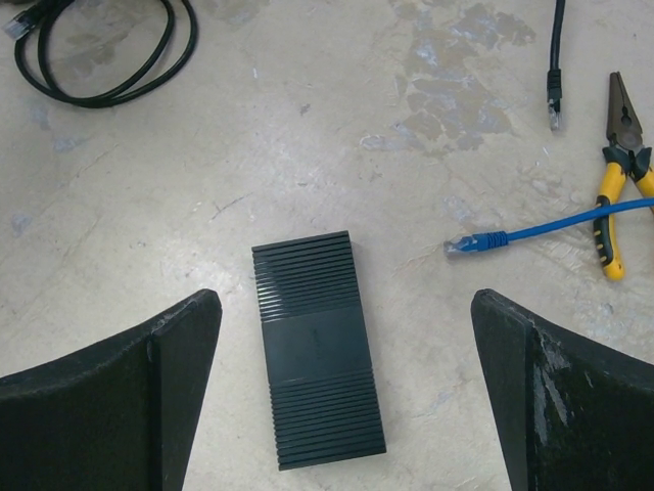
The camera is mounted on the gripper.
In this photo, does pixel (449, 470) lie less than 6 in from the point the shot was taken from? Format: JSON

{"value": false}

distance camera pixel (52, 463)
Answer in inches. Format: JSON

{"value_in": 2.6}

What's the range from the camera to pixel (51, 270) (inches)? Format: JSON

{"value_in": 13.2}

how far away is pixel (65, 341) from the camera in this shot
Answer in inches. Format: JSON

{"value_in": 12.6}

